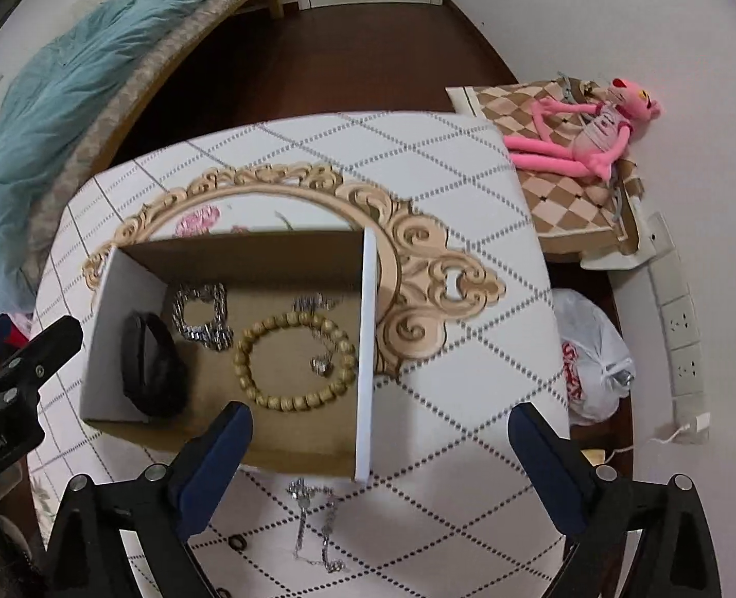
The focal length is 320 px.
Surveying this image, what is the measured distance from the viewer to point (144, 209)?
26.7 cm

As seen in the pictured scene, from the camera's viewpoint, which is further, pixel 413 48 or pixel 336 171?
pixel 413 48

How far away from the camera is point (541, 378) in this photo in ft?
0.637

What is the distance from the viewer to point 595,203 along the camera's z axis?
0.512 meters

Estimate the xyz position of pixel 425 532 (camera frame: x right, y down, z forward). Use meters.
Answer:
(0.037, 0.151, 0.163)

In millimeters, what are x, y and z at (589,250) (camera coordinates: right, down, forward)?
(411, -96, 483)

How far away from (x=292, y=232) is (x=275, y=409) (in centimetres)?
11.4

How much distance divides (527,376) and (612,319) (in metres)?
0.601

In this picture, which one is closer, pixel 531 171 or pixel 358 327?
pixel 358 327

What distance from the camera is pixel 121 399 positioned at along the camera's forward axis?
16.4 cm

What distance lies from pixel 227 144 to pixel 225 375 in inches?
9.47

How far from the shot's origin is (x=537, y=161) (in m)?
0.527

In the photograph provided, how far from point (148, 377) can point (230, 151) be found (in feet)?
0.773

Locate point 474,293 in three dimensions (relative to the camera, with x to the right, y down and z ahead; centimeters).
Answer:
(7.6, -0.5, 21.8)

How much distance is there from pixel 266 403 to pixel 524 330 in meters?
0.185

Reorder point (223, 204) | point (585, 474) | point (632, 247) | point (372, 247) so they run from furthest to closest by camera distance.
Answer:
1. point (632, 247)
2. point (223, 204)
3. point (372, 247)
4. point (585, 474)

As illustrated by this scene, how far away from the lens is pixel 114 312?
0.541ft

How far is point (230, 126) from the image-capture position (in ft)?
3.092

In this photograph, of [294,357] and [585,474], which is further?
[294,357]

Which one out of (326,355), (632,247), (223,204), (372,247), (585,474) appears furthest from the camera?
(632,247)

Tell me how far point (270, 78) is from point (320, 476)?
142.0 centimetres

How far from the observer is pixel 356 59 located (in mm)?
1072

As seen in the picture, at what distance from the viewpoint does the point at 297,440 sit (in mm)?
187
